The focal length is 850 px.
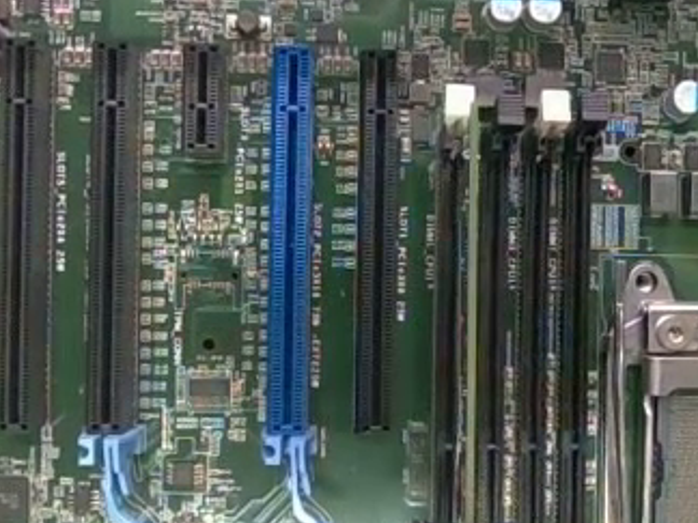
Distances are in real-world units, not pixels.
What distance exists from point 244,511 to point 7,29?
12.7cm

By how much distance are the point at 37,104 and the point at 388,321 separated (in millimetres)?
97

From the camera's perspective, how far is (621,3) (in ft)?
0.684

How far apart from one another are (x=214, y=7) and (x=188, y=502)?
4.70 inches

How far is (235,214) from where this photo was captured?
208mm

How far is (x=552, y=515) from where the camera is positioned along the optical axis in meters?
0.203

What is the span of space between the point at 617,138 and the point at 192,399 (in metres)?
0.122

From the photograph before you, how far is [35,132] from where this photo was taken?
208 millimetres

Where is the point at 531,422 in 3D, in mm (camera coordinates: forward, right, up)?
(204, 45, -40)

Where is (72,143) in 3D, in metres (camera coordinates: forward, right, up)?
(0.209, -0.065, 0.028)

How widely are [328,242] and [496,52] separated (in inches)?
2.46

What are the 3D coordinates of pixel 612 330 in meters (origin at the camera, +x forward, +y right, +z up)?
(0.204, 0.065, -0.017)

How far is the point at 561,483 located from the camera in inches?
8.01

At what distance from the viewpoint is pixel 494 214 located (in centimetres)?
20.5

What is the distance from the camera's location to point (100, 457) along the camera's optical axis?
0.196 meters

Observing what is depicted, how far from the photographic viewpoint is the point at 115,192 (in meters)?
0.206

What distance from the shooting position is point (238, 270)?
0.208 meters

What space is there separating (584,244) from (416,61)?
6.1 centimetres
